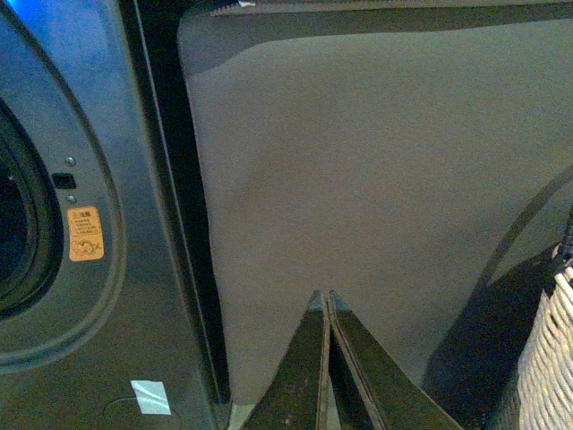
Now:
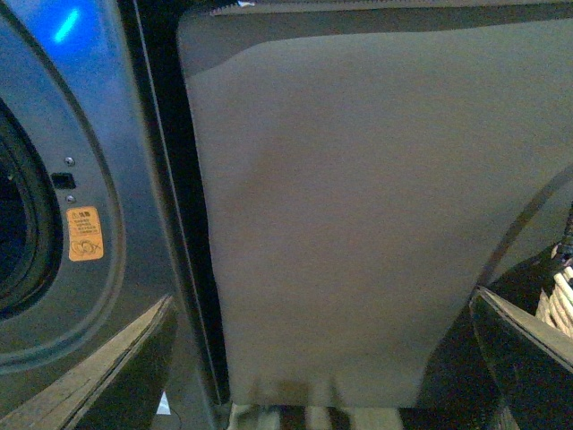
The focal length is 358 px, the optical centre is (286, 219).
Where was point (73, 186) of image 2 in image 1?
[74, 186]
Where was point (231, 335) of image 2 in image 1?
[232, 334]
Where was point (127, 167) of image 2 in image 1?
[128, 167]
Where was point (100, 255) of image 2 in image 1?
[101, 255]
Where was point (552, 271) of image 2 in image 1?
[553, 272]
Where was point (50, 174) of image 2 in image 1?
[51, 174]
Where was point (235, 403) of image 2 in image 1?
[235, 403]
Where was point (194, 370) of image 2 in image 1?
[195, 369]
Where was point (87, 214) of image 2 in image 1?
[87, 214]
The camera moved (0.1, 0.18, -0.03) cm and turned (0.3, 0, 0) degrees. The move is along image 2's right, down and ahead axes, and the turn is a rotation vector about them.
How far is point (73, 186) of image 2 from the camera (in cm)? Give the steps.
Same point in image 1: (74, 186)
Lens distortion: small
Without the rotation = (74, 186) rotated by (-0.3, 0, 0) degrees = (74, 188)
Shift in y = 188 − 186 = 2 px, too small to triangulate
Estimated depth ≈ 32.0 cm
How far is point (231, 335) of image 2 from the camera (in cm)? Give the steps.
Same point in image 1: (232, 334)
Lens distortion: small
Without the rotation = (232, 334) rotated by (-0.3, 0, 0) degrees = (232, 336)
Shift in x = 232 − 231 = 1 px, too small to triangulate
Estimated depth ≈ 44.9 cm
